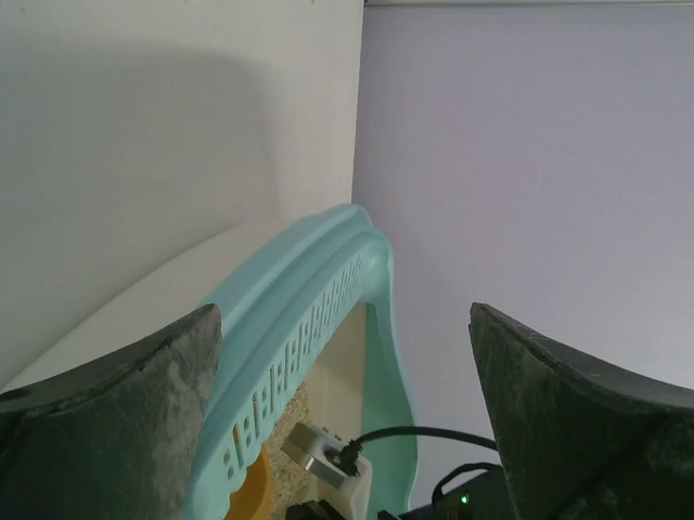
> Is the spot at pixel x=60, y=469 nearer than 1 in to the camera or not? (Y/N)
N.
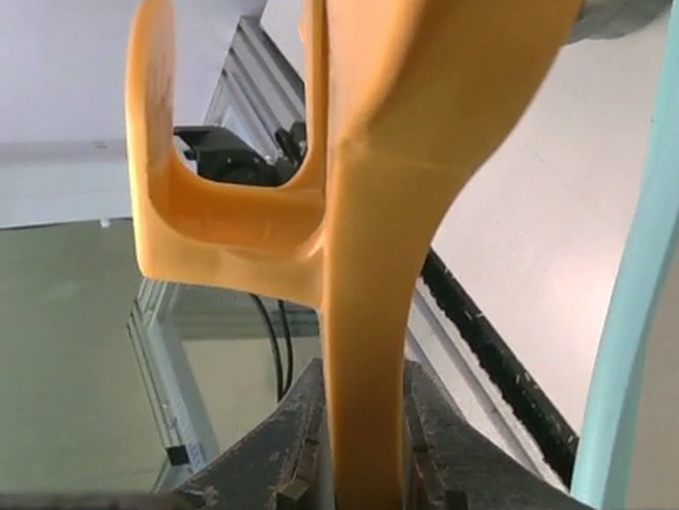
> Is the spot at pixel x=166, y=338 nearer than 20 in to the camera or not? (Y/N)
N.
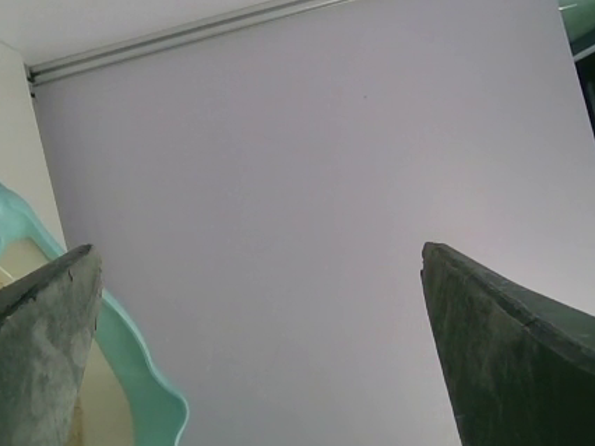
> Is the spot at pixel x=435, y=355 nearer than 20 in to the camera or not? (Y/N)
N.
